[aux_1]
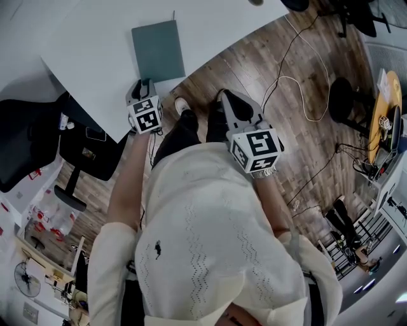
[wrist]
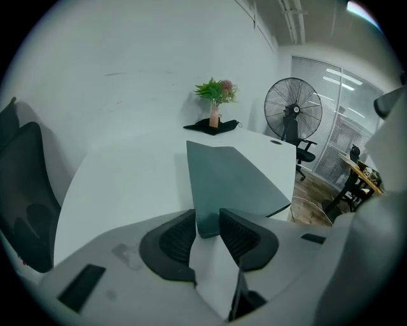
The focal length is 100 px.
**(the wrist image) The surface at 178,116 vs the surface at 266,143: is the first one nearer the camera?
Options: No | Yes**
No

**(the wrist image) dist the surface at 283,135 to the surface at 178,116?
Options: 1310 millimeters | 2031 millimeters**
1310 millimeters

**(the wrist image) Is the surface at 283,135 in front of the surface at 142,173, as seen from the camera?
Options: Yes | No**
No

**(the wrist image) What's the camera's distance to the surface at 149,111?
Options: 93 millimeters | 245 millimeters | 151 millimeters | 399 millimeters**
399 millimeters

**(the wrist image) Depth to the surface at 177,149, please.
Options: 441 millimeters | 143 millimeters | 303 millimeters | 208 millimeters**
303 millimeters

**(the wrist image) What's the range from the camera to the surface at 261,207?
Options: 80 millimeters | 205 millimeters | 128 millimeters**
128 millimeters

